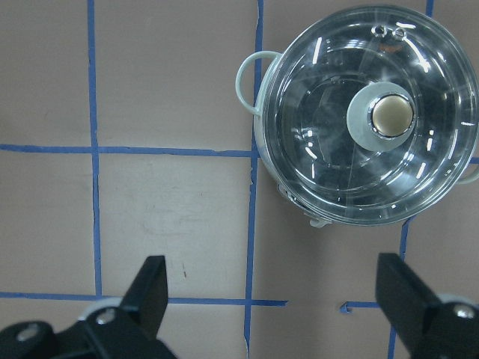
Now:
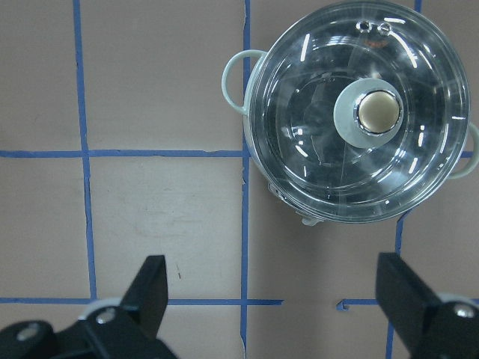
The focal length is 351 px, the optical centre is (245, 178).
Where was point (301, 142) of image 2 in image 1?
[310, 144]
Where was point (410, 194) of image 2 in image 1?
[417, 199]
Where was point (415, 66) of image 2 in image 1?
[427, 72]
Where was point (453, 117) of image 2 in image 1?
[462, 123]
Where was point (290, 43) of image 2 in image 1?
[305, 45]
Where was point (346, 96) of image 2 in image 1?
[360, 99]
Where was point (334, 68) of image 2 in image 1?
[345, 71]
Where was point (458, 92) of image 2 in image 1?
[469, 98]
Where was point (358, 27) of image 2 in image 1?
[373, 31]
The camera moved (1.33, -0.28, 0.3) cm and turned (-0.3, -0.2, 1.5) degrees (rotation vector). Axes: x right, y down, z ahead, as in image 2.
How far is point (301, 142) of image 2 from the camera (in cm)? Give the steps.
In image 1: (310, 144)
Lens distortion: small
Corrected for the turn = (310, 144) rotated by (0.3, 0.2, -1.5) degrees = (310, 140)
Parallax in x = 310 - 301 = 9 px, too small to triangulate
Depth by eye ≈ 44.6 cm
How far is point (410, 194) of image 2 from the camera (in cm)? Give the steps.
In image 1: (417, 199)
Lens distortion: small
Corrected for the turn = (417, 199) rotated by (0.3, 0.2, -1.5) degrees = (419, 193)
Parallax in x = 419 - 410 = 9 px, too small to triangulate
Depth by eye ≈ 39.0 cm
